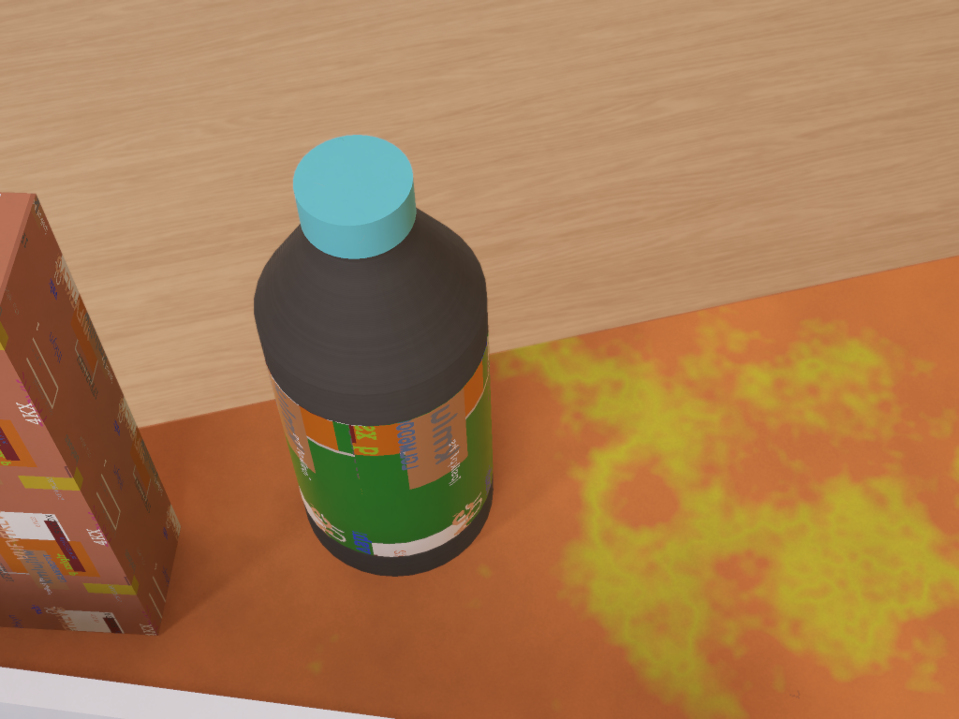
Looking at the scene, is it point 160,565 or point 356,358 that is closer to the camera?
point 356,358

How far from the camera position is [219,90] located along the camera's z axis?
147.8 cm

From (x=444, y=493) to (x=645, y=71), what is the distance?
3.683ft

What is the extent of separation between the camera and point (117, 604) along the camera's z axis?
1.423ft

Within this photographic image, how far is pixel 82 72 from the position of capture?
58.98 inches

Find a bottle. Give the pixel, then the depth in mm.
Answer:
(379, 363), 367 mm

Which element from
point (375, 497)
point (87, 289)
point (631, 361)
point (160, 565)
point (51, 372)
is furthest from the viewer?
point (87, 289)

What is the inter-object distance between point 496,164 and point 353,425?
105.0cm

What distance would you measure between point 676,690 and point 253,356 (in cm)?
89.5

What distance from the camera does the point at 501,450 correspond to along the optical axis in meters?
0.49

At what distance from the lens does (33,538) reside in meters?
0.40

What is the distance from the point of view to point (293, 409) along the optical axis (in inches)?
15.50

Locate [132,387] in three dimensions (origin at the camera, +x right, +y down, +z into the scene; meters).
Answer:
(-0.315, 0.025, 1.270)

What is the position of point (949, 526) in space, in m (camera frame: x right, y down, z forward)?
(0.157, 0.056, 0.469)

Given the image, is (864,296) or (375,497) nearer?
(375,497)

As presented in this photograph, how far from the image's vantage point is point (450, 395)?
0.39 metres

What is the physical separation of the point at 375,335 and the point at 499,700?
0.459 ft

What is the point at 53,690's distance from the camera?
1.198 ft
